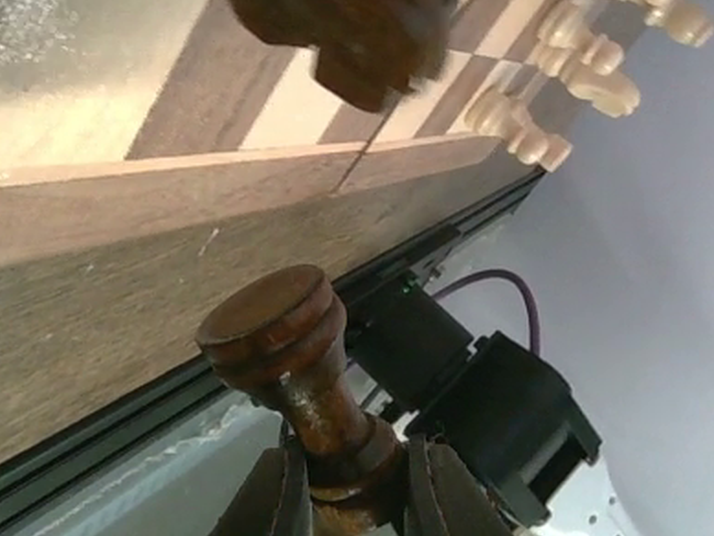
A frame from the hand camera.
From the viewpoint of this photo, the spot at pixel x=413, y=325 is 43 centimetres away.
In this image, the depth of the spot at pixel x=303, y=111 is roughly 15 centimetres.
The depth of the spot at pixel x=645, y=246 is 67 centimetres.
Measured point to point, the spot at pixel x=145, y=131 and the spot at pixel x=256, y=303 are 4 centimetres apart.
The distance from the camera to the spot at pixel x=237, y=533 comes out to 7 centimetres.
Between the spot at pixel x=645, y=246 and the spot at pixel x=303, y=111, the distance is 59 centimetres.
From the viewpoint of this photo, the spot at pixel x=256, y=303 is 9 centimetres away.
